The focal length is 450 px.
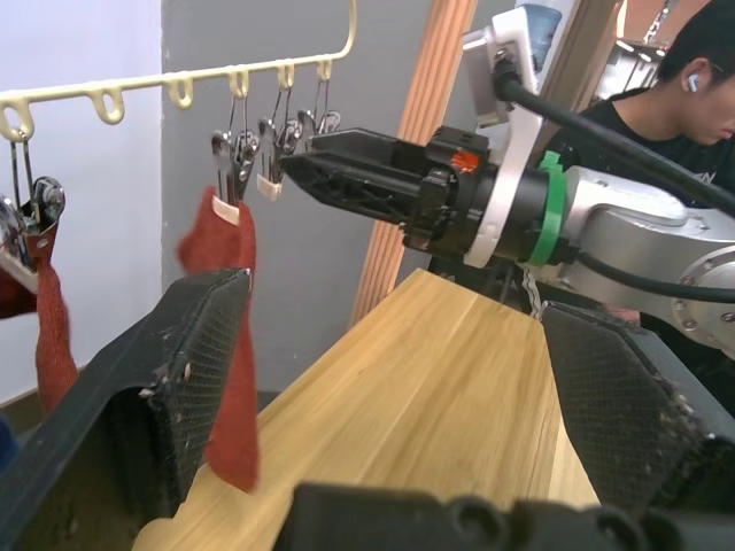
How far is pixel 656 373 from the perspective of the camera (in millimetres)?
70

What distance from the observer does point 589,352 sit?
0.287 feet

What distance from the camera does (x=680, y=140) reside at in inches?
33.09

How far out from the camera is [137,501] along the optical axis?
6.7cm

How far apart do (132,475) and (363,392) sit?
418 mm

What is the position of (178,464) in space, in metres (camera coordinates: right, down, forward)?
(-0.028, 0.028, 0.067)

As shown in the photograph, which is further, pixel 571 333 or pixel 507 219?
pixel 507 219

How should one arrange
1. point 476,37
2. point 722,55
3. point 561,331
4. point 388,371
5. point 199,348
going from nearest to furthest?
point 199,348 < point 561,331 < point 476,37 < point 388,371 < point 722,55

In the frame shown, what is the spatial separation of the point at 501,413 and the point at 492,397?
0.077 feet

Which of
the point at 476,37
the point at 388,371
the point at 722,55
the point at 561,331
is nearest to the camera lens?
the point at 561,331

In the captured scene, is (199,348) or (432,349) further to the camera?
(432,349)

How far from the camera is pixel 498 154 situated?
20.3 cm

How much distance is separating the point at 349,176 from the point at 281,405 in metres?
0.292

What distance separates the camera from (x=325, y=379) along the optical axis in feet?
1.571

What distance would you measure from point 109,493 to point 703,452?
3.17 inches

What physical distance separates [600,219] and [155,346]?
0.194m

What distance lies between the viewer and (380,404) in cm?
46.0

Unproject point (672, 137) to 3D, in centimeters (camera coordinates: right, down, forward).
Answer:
(57.6, -25.6, 83.7)

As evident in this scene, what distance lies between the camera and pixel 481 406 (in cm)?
47.8

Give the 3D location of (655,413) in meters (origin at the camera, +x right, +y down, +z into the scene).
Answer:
(0.044, 0.021, 0.068)

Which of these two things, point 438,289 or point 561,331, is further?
point 438,289

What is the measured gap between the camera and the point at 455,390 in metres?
0.496

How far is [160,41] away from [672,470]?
104.1cm
